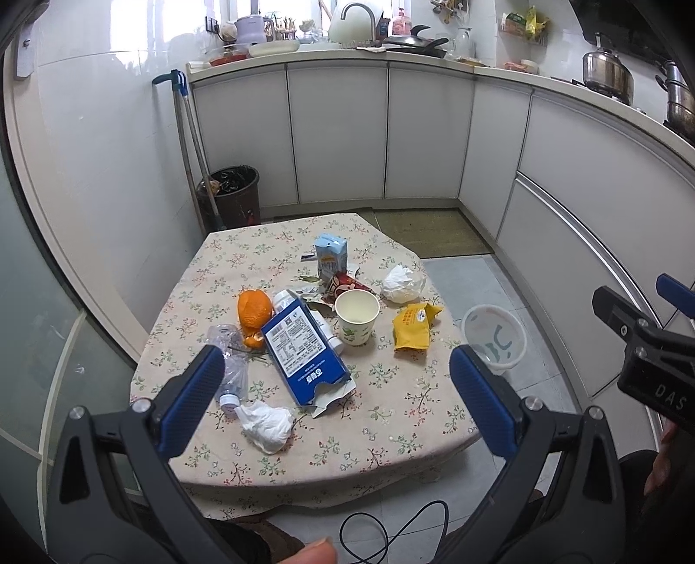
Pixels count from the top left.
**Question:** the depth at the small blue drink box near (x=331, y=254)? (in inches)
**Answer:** 18.4 inches.

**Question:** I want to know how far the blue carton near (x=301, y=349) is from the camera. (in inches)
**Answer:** Roughly 15.6 inches from the viewpoint.

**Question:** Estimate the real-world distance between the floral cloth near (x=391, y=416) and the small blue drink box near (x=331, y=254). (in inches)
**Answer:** Roughly 11.3 inches in a straight line.

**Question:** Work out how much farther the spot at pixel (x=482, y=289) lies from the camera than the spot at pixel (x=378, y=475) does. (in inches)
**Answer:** Close to 22.3 inches.

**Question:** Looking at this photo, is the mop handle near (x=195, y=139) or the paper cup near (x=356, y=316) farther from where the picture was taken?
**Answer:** The mop handle sits farther back.

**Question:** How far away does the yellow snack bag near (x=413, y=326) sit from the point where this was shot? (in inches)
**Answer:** It's roughly 17.1 inches from the lens.

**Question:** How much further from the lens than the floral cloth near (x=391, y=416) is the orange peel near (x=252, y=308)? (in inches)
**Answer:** Just about 4.0 inches.

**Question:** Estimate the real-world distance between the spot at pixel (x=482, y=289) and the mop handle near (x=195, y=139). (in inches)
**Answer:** roughly 45.9 inches

